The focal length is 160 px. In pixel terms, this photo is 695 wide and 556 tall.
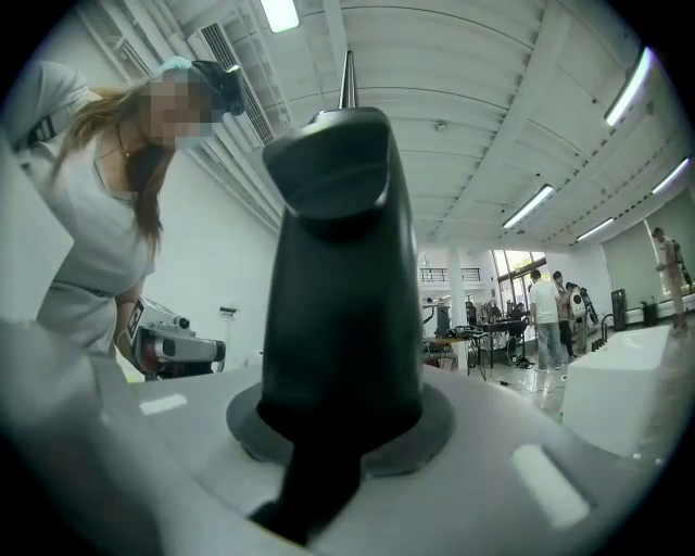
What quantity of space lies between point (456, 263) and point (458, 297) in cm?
67.9

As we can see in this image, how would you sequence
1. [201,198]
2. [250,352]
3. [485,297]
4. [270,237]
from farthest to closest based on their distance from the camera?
1. [485,297]
2. [270,237]
3. [250,352]
4. [201,198]

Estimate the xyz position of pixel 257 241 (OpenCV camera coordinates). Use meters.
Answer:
(-1.311, -0.466, 2.212)

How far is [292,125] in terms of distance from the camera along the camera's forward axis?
1.18 metres

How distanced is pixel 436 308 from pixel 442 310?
154 mm

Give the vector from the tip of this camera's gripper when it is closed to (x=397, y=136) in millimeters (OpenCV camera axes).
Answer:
(508, -1406, 1193)

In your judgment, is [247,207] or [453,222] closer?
[247,207]

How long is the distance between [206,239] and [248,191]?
728 mm

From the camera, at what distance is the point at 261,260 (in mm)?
2277

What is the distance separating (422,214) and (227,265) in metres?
2.93

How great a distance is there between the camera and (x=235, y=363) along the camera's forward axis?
1.59 meters

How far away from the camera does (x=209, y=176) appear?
4.229ft

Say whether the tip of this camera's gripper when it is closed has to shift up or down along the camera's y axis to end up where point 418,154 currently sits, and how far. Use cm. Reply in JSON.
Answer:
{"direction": "up", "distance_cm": 134.9}

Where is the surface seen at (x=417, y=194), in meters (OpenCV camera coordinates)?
(0.999, -1.115, 2.094)

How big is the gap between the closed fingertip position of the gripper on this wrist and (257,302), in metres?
2.42

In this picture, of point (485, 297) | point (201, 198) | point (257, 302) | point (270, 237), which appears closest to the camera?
point (201, 198)

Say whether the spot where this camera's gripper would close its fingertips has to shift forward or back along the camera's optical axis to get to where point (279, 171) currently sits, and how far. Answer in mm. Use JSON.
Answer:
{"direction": "back", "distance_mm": 51}

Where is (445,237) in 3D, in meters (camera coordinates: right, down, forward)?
(2.038, -0.746, 3.050)

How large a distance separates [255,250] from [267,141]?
144.6 cm

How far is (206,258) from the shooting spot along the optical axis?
53.90 inches

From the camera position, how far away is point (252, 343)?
6.333ft

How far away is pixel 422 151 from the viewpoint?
4.684ft

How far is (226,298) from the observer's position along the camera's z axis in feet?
5.27

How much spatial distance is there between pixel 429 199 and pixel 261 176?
2286 millimetres

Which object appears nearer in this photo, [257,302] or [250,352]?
[250,352]

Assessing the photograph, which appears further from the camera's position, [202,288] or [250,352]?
[250,352]

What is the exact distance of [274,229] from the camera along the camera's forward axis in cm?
244.6
